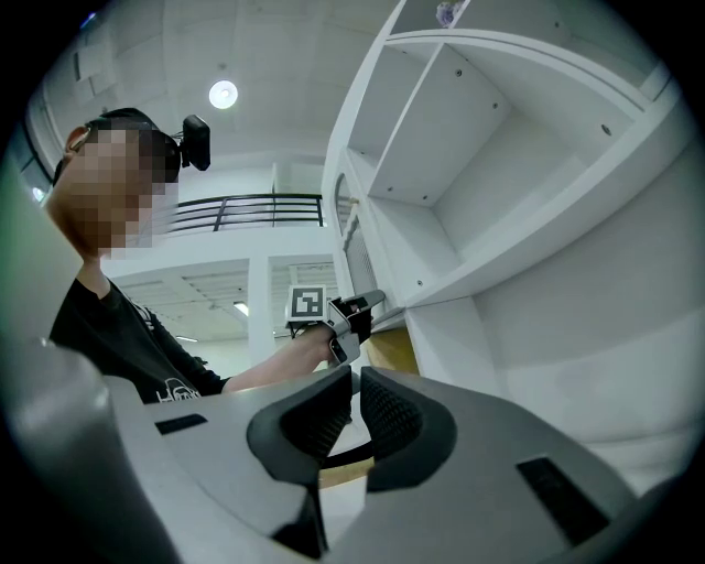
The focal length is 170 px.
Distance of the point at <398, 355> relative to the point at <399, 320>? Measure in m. approx. 0.189 meters
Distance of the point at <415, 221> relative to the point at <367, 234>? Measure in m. approx. 0.149 meters
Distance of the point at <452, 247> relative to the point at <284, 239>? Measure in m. approx. 1.938 meters
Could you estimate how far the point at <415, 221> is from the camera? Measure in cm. approx. 44.0 centimeters
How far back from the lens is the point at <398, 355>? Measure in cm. approx. 46.7 centimeters
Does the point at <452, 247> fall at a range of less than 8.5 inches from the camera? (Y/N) N
